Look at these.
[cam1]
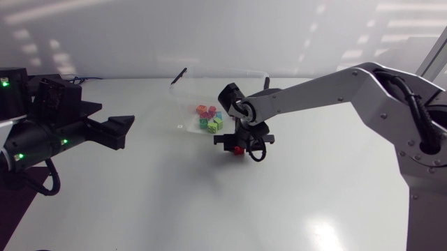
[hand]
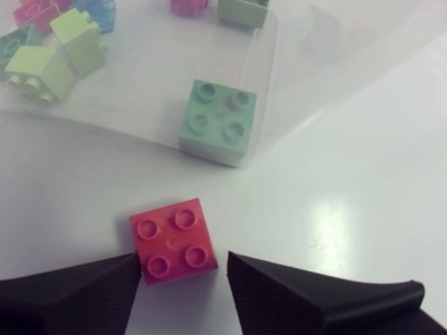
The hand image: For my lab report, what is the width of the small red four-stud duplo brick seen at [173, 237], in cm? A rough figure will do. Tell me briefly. Maybe 3 cm.
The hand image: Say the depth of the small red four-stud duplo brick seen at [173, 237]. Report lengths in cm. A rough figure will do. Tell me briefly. It's about 12 cm away.
